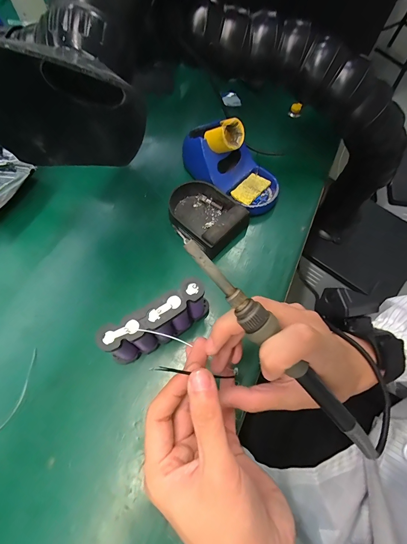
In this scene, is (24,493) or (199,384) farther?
(24,493)

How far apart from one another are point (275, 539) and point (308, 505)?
0.227m

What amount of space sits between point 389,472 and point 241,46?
484mm

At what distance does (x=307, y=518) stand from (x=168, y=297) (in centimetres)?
33.2

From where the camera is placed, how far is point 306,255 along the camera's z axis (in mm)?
720

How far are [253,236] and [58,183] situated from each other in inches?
11.80

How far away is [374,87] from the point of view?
36.3 centimetres

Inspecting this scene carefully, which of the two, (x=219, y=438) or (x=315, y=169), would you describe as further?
(x=315, y=169)

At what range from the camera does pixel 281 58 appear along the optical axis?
0.355 meters

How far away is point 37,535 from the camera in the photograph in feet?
0.841

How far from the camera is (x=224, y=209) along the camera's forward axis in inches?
15.72

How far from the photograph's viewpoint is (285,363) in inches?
6.59

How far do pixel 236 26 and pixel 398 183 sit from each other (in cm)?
65.0

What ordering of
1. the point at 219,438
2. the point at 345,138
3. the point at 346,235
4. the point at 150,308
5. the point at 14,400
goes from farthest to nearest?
the point at 346,235
the point at 345,138
the point at 14,400
the point at 150,308
the point at 219,438

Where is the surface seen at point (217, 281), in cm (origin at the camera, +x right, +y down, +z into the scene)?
(0.9, 0.6, 18.1)

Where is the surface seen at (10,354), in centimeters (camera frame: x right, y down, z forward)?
(-22.3, 9.5, 32.9)

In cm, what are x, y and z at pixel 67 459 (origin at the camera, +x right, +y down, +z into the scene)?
(-13.6, 18.7, 28.5)

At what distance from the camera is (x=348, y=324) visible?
0.289 meters

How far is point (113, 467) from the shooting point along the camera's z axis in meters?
0.282

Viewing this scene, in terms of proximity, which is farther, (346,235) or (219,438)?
(346,235)

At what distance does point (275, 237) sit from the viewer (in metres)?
0.386

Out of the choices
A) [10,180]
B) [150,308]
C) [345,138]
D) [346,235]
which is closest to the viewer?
[150,308]

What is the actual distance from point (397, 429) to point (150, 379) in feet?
0.852
